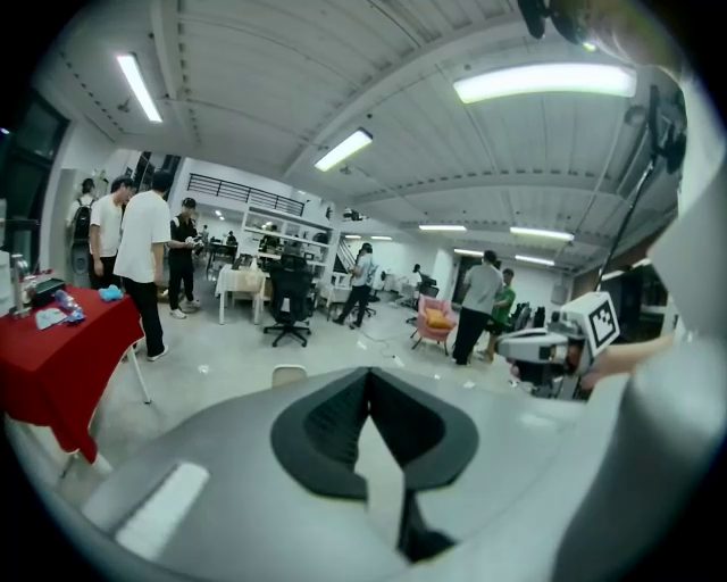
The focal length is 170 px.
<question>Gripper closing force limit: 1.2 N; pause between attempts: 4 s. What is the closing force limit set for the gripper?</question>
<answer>The gripper's closing force limit is 1.2 N.</answer>
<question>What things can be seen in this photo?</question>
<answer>There are several people, a table with a red cloth, a black office chair, a pink armchair, white shelves, ceiling lights and a device with a black-and-white square marker.</answer>
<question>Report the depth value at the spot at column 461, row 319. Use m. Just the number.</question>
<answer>2.35</answer>
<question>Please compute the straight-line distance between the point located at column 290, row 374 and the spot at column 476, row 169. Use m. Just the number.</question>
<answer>3.18</answer>
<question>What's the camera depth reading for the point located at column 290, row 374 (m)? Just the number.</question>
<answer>0.77</answer>
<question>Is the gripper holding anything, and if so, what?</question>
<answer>No, the gripper doesn't appear to be holding anything.</answer>
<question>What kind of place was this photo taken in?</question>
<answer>It was taken in a large, brightly lit indoor workspace with a pale, shiny floor and a white ceiling.</answer>
